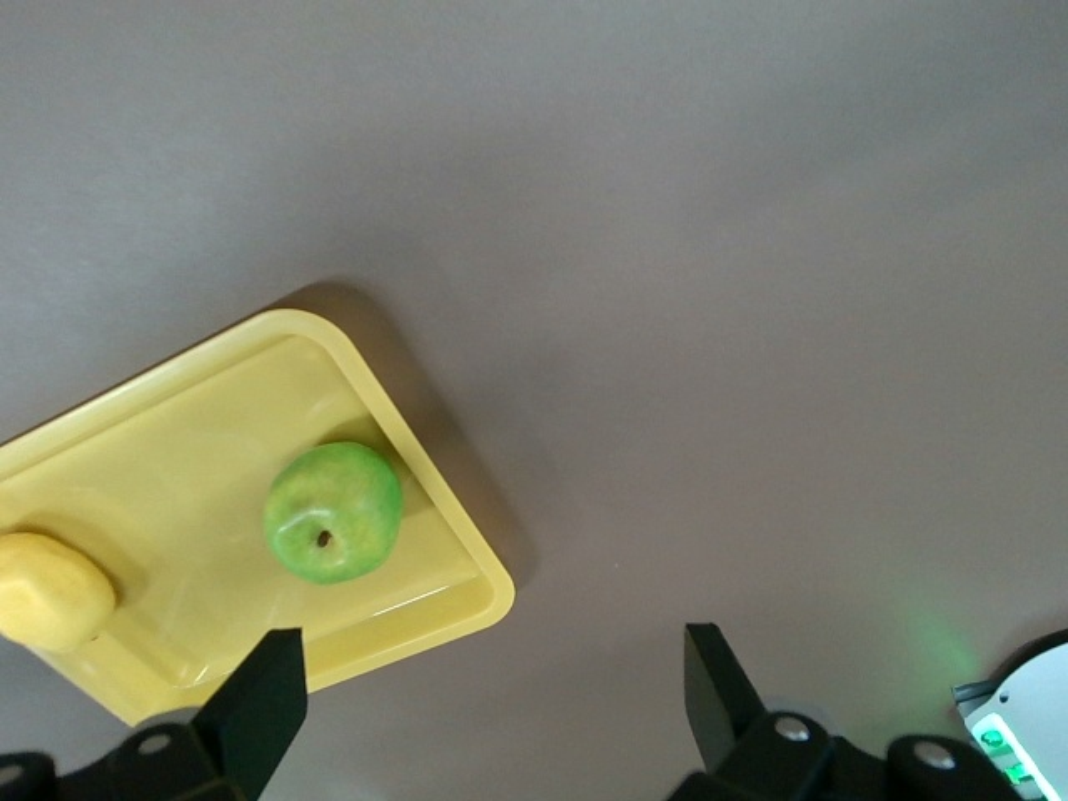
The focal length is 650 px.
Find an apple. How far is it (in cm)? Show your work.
Position in the image: (331, 513)
Edges: (332, 443), (332, 583)
Apparent size = 583 - 443 = 140 px
Real size ~ 8.3 cm
Depth = focal length * real size / apparent size = 650 * 8.3 / 140 = 38.5 cm
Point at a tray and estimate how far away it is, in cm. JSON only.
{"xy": [151, 476], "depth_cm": 41.8}
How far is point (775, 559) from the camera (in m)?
0.48
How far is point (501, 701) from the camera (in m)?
0.55
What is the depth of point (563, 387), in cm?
40.5
